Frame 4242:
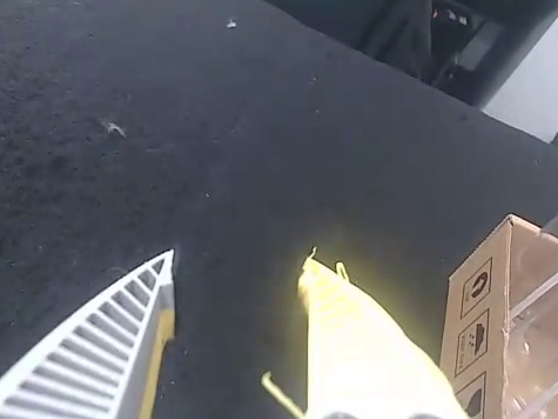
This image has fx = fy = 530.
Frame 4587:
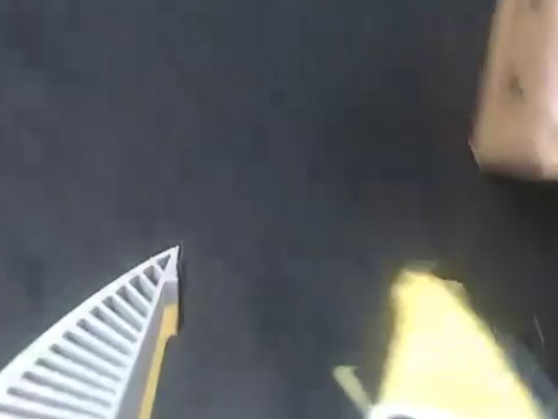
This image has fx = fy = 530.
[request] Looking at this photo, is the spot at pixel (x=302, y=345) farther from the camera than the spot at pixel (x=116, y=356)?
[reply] Yes
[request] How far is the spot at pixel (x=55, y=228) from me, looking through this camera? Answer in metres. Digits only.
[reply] 0.218
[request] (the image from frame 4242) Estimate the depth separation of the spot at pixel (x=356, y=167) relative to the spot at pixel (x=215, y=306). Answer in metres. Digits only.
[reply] 0.098
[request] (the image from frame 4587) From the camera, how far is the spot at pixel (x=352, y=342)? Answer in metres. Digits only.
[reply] 0.227
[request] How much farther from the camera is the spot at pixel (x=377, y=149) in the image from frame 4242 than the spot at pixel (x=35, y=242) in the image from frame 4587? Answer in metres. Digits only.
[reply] 0.127
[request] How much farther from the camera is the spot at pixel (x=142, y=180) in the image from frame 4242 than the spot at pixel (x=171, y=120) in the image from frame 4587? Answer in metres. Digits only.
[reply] 0.043
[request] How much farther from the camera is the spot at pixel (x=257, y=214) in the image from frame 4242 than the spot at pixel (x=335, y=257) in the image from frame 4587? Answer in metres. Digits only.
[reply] 0.050
